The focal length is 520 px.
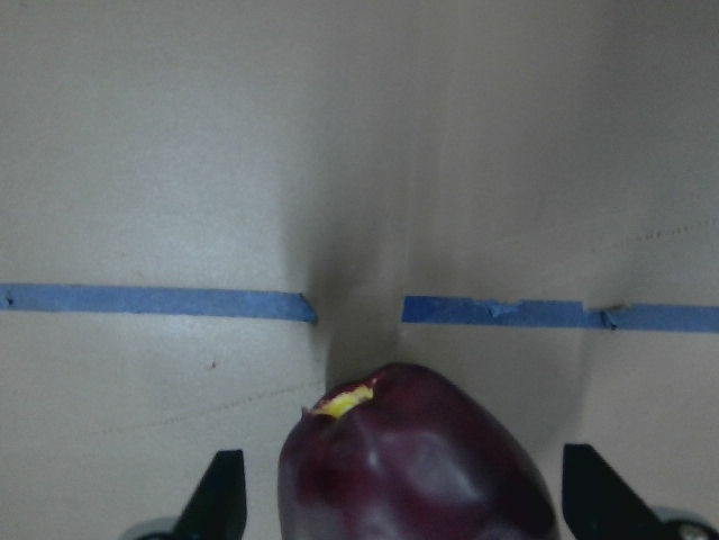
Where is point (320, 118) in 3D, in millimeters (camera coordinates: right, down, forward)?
(-12, -44, 151)

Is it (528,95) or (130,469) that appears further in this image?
(130,469)

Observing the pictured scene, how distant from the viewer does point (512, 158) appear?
154 mm

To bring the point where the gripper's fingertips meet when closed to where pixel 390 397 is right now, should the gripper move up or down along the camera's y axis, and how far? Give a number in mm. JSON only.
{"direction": "up", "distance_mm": 22}

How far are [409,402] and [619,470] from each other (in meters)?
0.109

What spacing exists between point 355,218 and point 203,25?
0.224 ft

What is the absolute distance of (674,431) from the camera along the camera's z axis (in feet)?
0.624

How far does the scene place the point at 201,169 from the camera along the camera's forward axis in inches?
6.19

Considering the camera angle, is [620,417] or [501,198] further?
[620,417]

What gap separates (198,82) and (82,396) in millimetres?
120

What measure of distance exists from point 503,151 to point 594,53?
3.5cm

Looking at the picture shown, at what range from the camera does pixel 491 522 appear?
129 mm

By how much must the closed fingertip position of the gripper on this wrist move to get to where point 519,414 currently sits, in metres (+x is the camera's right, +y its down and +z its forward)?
(0.045, -0.006, 0.028)

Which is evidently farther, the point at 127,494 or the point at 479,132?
the point at 127,494

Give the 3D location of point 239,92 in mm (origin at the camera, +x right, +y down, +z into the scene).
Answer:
(-35, -50, 149)

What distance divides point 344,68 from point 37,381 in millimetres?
153

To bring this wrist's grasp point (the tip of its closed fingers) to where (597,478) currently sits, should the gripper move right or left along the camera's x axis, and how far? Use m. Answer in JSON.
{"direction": "right", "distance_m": 0.044}

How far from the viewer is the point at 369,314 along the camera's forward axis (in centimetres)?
17.4

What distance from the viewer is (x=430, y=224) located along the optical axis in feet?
0.533

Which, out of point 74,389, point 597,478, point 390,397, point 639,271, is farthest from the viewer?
point 74,389

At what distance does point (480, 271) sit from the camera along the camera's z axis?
168 millimetres

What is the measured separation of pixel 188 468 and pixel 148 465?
1.5 centimetres

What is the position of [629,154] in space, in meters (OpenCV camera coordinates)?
(0.079, -0.034, 0.154)

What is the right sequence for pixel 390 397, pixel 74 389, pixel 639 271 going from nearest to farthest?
pixel 390 397
pixel 639 271
pixel 74 389

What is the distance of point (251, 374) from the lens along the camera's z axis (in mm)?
184

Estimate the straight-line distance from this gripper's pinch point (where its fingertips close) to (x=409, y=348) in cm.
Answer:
3.6

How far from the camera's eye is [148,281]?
6.75 inches
